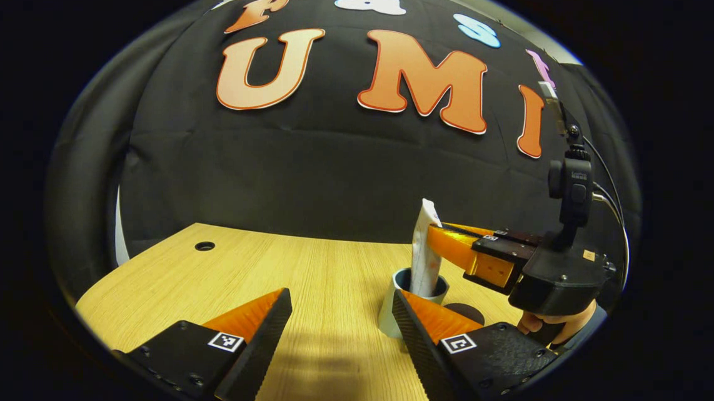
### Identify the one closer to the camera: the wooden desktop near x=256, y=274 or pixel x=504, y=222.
Pretty sure it's the wooden desktop near x=256, y=274.

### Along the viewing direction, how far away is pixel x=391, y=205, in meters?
0.553 meters, roughly.

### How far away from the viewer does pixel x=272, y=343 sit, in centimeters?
It's about 8.3 centimeters away.

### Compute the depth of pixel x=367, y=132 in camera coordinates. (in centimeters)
Around 47.9 centimeters.

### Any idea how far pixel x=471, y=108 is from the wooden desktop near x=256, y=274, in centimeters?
roughly 74.2 centimeters

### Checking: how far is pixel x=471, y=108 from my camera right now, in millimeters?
Approximately 459 millimeters.

